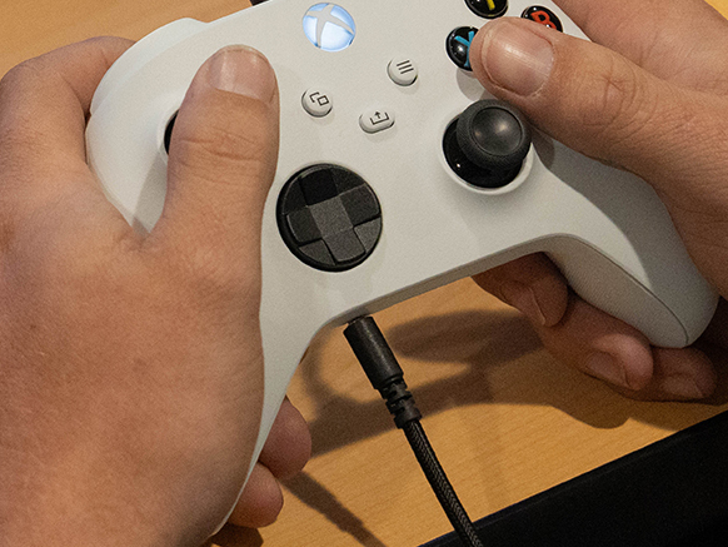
Query: what depth is the white xbox controller at <398, 158> at
Use cm. Reply in plain English.
Result: The white xbox controller at <398, 158> sits about 31.2 cm away.
Query: how far the cable connector at <383, 369> from the white xbox controller at <398, 158>
Use cm. Reply in plain English.
Result: About 5.0 cm apart.
Query: Tell me the distance from the viewpoint to the cable connector at <383, 369>. Use cm. Reply in plain English.
Result: Roughly 31.5 cm.
Query: Which one's further back, the spot at <55, 80> or the spot at <11, 521>? Reply in plain English.
Result: The spot at <55, 80>, it's more distant.
